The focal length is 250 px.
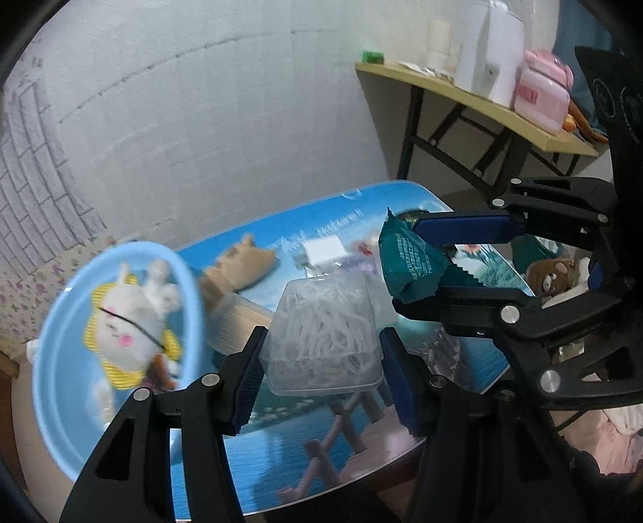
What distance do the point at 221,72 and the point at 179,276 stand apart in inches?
22.43

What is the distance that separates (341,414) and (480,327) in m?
0.169

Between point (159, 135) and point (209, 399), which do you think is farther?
point (159, 135)

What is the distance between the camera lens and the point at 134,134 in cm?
43.0

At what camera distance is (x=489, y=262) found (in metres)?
0.299

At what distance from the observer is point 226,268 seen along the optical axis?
0.822ft

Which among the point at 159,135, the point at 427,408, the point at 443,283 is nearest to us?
the point at 427,408

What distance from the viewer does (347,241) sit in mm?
328

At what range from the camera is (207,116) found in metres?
0.506

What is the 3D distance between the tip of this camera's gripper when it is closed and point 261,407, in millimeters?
129

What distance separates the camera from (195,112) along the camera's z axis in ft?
1.574

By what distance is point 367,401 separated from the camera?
0.200 meters

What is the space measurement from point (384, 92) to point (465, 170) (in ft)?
1.229

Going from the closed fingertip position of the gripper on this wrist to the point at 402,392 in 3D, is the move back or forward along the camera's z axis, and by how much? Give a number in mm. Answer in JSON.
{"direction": "back", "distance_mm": 58}

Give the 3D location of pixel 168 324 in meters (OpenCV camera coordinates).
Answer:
(-0.139, 0.050, 0.188)

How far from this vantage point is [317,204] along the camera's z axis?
15.12 inches

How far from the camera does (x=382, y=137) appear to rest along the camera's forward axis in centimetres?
77.7

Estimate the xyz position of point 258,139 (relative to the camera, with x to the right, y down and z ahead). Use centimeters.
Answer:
(-18.3, -37.1, 62.3)

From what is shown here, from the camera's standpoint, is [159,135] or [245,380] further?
[159,135]

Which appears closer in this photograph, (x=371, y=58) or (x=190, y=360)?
(x=190, y=360)

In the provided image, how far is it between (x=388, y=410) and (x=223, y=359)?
6.71 inches

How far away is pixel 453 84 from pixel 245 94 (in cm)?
51.5

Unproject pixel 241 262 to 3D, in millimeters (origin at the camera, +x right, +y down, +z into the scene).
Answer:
(-86, -7, 256)

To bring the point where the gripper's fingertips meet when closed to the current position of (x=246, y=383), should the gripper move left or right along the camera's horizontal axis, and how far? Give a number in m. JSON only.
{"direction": "left", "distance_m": 0.026}

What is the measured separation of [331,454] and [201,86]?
29.12 inches

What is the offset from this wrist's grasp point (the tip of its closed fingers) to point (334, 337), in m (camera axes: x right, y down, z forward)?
(0.006, -0.005, -0.026)

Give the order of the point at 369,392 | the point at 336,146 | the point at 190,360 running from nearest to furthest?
the point at 190,360
the point at 369,392
the point at 336,146
